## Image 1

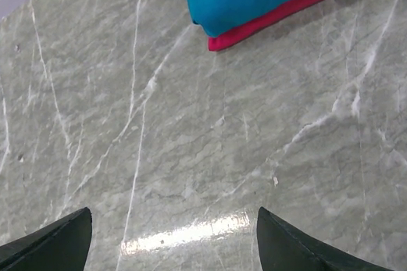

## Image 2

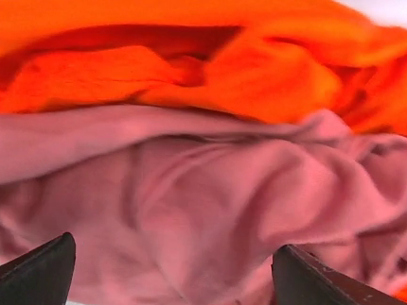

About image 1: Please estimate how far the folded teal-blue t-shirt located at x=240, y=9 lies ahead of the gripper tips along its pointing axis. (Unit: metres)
0.200

